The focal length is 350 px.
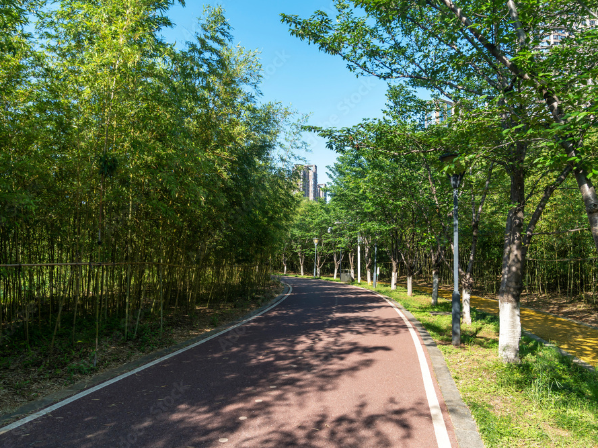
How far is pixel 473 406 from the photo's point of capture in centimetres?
417

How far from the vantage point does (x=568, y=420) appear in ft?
12.4

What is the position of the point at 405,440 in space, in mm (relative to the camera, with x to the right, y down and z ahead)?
(1010, 2052, 3319)

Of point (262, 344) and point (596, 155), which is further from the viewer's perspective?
point (262, 344)

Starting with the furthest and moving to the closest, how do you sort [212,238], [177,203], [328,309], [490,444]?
[328,309]
[212,238]
[177,203]
[490,444]

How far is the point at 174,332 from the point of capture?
307 inches

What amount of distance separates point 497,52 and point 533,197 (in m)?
11.8

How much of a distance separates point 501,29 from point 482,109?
1470mm

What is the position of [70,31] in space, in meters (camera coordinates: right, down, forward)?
(-3.98, -3.37, 5.95)

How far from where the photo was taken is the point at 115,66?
575 cm

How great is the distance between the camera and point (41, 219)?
5.71m

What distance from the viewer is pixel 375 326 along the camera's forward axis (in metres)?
9.05

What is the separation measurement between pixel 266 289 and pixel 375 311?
24.5ft

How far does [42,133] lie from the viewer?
5.20 metres

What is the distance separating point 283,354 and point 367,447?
3.25 m

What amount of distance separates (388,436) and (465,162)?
3815 millimetres

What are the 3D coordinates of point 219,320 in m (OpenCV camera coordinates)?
(-2.24, 2.71, 9.72)

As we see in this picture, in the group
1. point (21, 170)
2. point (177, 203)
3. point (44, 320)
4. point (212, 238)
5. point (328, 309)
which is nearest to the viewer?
point (21, 170)

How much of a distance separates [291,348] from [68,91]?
19.4 ft

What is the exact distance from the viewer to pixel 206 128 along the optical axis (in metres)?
8.13

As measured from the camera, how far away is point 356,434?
11.2 ft

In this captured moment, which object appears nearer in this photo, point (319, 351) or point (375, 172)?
point (319, 351)

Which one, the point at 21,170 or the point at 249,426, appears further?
the point at 21,170
